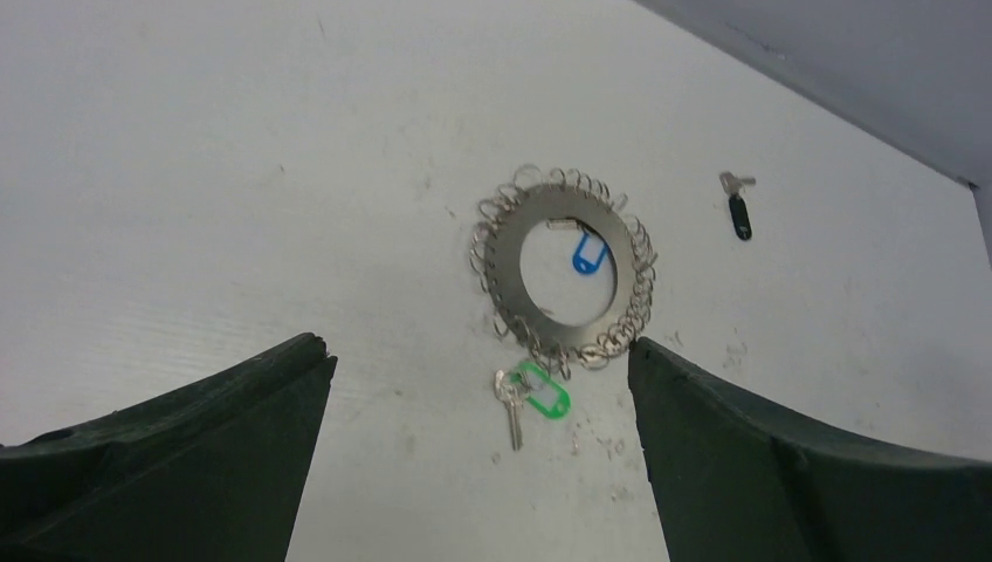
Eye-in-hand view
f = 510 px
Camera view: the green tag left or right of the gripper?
right
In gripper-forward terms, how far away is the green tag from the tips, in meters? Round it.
0.08 m
